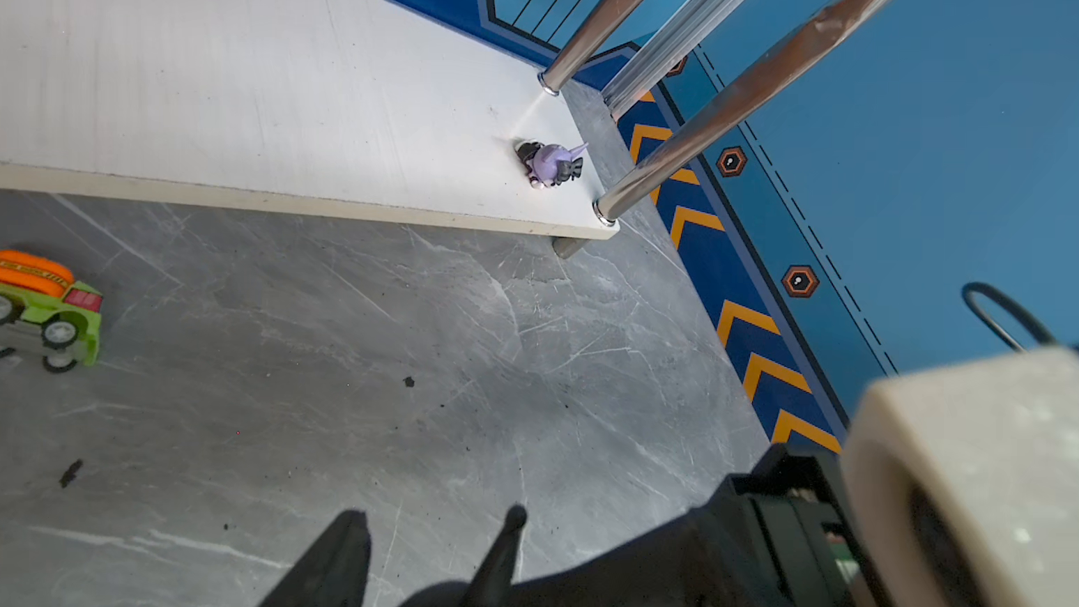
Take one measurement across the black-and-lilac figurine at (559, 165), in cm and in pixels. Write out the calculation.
True size ≈ 4.9 cm
Opposite edges: (524, 164), (582, 167)
Size in pixels = √((582 − 524)² + (167 − 164)²) = 58 px
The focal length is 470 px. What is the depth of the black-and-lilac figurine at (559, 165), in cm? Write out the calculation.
Depth = focal length × true size ÷ size in pixels = 470 × 4.9 ÷ 58 = 39.7 cm
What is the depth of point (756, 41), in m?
0.709
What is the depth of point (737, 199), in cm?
72.9
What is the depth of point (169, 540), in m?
0.210
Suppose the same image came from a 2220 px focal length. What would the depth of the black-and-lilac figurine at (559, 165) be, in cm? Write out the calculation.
Depth = focal length × true size ÷ size in pixels = 2220 × 4.9 ÷ 58 = 187.6 cm
